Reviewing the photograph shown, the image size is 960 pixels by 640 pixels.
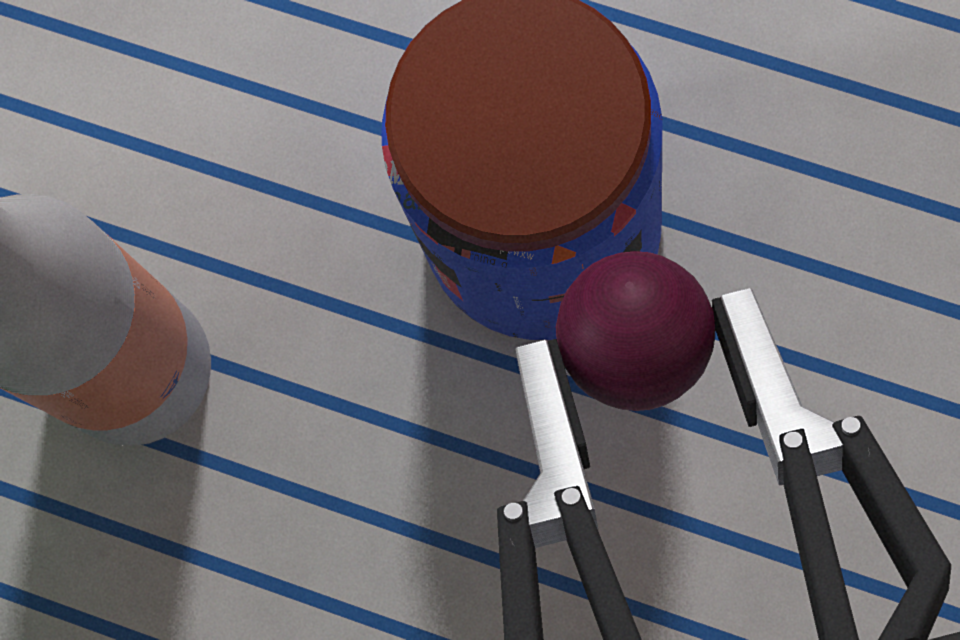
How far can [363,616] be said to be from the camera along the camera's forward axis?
74.5cm

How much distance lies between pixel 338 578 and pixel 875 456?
286 millimetres

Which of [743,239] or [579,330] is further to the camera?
[743,239]

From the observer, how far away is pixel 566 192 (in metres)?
0.620

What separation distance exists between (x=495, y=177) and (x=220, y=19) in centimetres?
21.4

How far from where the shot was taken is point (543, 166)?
2.041 ft

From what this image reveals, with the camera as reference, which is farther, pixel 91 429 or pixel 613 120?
pixel 91 429

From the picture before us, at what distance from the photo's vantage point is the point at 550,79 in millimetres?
627

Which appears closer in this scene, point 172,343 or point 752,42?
point 172,343

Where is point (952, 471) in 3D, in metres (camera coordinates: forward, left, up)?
(0.737, -0.169, -0.054)

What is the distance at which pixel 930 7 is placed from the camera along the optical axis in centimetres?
77.2

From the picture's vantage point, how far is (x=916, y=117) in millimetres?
764

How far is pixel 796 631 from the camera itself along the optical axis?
731 mm

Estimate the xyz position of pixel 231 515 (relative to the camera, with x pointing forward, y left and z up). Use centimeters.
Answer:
(75.6, 9.1, -7.2)

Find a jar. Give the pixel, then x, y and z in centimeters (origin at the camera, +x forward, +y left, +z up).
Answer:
(523,154), at (62.3, -1.3, 5.0)

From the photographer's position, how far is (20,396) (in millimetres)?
659

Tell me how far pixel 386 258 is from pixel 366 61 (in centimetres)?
7.8

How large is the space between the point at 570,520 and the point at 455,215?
0.455 feet
